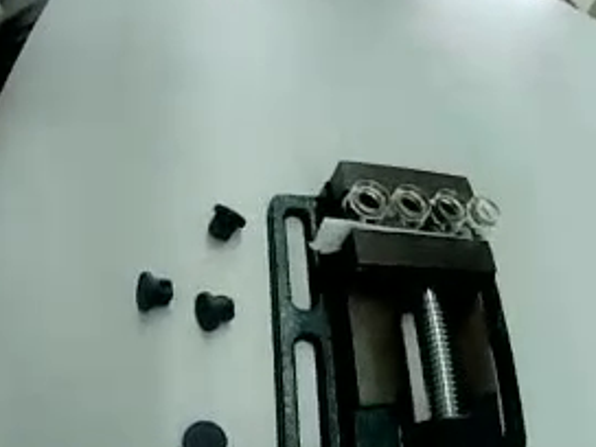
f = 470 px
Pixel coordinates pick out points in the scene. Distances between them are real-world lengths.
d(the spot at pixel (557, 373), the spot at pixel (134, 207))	275 mm.
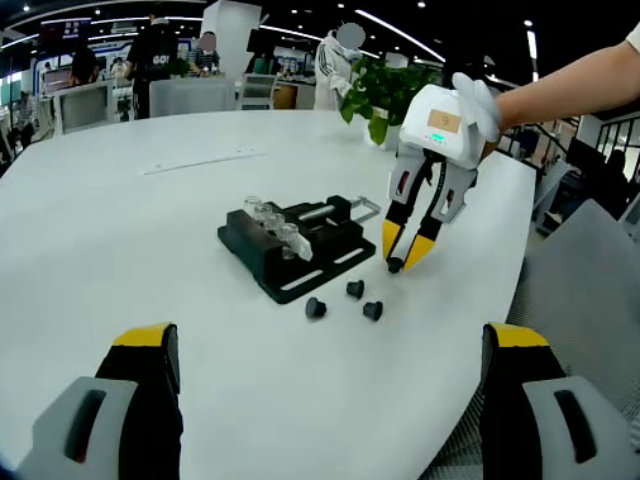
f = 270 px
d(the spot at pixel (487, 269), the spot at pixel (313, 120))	961 mm.
